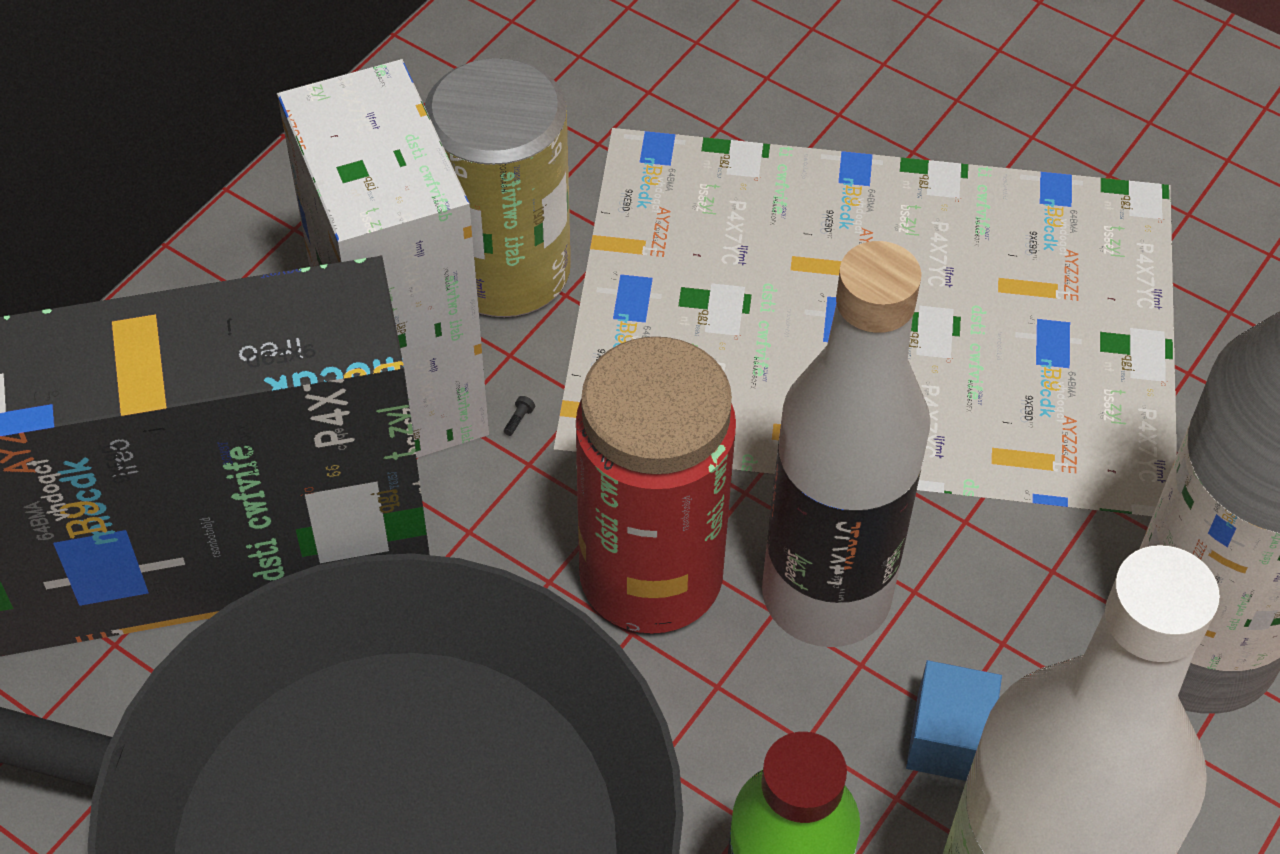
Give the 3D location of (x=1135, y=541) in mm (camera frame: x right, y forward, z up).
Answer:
(231, 976, -53)

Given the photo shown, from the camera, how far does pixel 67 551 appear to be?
878 mm

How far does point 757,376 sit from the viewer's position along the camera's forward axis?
3.371ft

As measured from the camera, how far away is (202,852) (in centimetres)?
87.8

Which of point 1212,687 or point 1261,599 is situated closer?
point 1261,599

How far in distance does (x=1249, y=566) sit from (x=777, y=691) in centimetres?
21.7

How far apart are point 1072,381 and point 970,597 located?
13.7 cm

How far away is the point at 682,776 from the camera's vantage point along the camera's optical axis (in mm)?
905

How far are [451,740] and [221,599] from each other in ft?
0.41

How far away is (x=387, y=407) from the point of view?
0.84 m

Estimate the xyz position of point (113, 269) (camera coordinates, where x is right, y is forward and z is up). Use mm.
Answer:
(-334, 1325, 100)

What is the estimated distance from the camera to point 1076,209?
42.97 inches

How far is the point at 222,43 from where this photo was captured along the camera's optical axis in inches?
51.36

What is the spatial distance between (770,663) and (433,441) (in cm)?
19.3

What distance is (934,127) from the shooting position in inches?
44.24

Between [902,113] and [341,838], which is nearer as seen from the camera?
[341,838]

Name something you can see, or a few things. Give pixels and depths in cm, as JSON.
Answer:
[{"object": "jar", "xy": [654, 483], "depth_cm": 84.0}, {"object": "can", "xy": [509, 178], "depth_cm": 95.8}]

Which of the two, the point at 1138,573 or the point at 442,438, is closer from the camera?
the point at 1138,573
